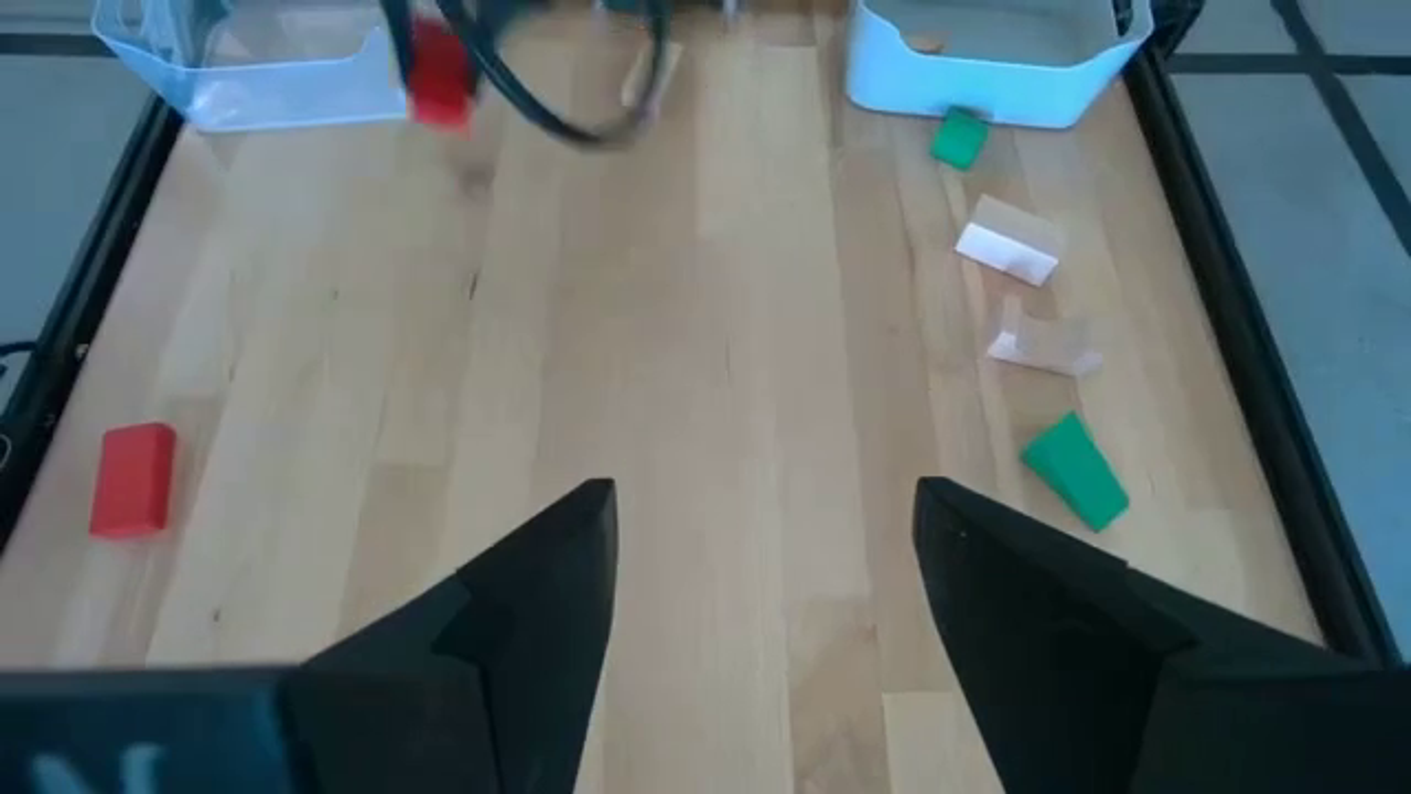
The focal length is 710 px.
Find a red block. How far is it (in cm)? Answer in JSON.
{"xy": [139, 448], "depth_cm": 40.1}
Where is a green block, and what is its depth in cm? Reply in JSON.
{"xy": [1065, 459], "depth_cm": 40.4}
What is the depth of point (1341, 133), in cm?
173.4
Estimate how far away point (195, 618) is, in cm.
37.6
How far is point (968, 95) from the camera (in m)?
0.513
